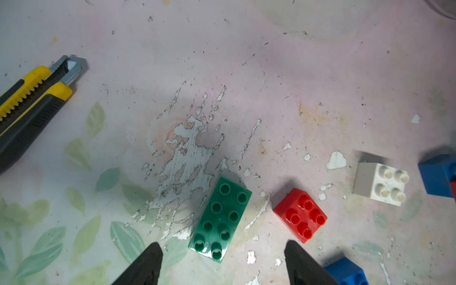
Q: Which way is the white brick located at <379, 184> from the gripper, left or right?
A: right
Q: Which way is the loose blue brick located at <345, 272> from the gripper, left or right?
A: right
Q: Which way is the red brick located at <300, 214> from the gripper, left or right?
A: right
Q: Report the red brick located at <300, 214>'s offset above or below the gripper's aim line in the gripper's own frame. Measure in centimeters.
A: down 2.1 centimeters
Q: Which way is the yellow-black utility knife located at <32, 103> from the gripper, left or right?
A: left
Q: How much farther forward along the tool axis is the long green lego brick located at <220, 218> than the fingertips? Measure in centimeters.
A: roughly 3.5 centimeters
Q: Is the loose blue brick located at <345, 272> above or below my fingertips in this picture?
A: below
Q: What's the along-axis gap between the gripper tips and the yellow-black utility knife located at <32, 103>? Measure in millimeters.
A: roughly 78 millimeters
